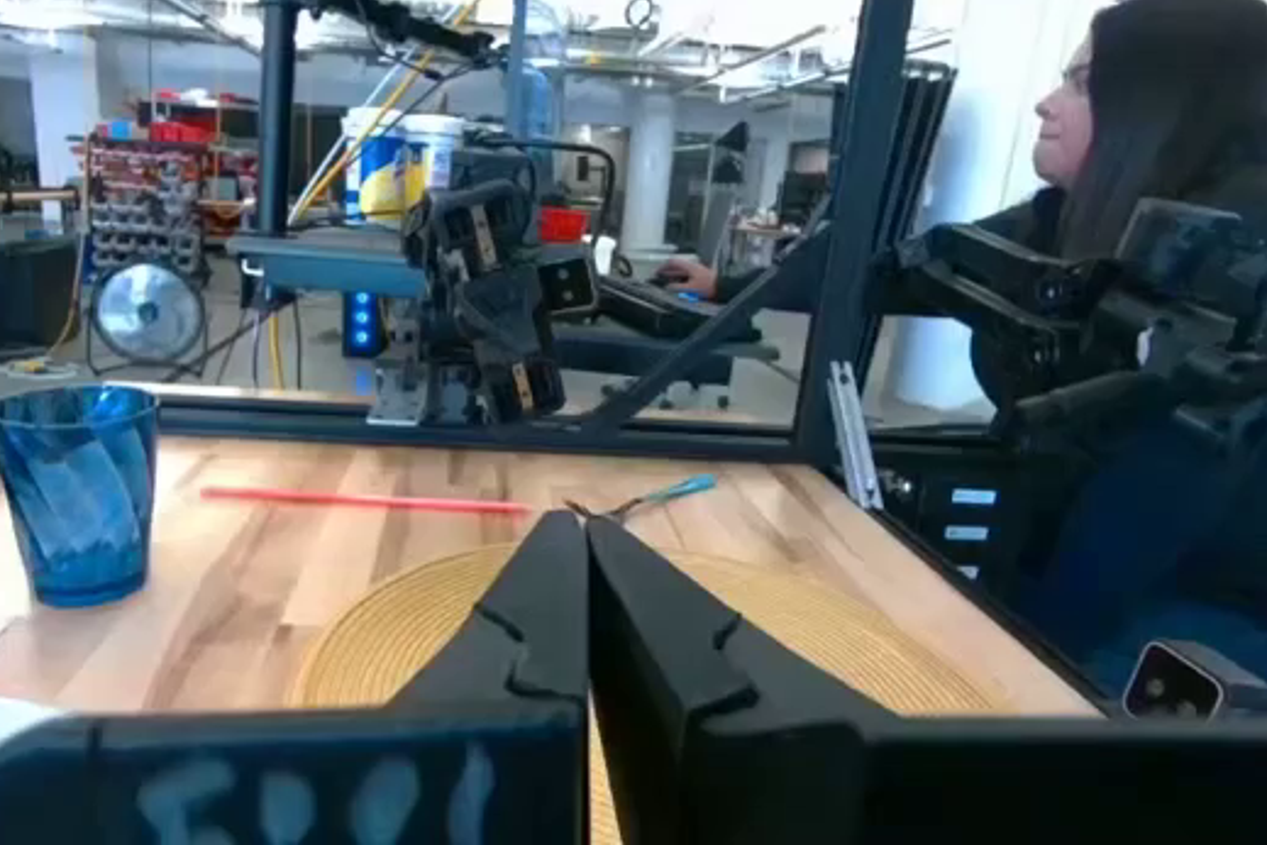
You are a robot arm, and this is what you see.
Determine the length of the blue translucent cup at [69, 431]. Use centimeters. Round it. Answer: I'd say 12 centimeters.
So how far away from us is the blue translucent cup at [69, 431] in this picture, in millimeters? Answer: I'd say 371 millimeters.
